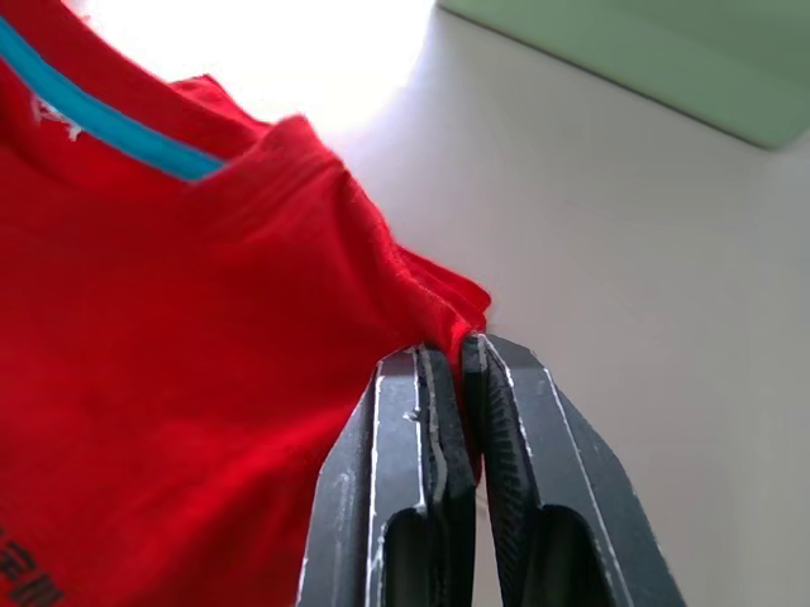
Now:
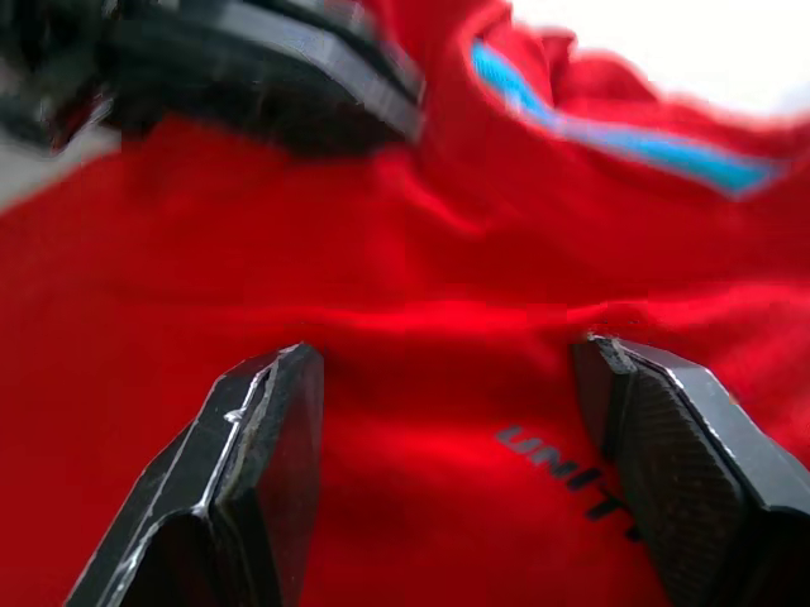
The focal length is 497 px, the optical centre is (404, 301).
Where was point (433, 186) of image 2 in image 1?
out of view
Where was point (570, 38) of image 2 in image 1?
out of view
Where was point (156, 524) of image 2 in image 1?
on the gripper
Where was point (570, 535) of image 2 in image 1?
out of view
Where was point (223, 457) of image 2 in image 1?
on the gripper
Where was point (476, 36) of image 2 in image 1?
out of view
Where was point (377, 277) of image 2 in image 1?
out of view
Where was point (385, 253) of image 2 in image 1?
out of view
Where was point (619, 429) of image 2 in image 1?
on the gripper
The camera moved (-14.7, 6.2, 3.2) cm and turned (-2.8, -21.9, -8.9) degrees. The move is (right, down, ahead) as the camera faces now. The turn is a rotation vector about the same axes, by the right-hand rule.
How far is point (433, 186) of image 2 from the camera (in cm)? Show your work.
In image 1: out of view, so can't triangulate
Depth by eye ≈ 12.6 cm
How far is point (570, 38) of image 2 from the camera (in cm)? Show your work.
In image 1: out of view, so can't triangulate
Depth by eye ≈ 15.4 cm
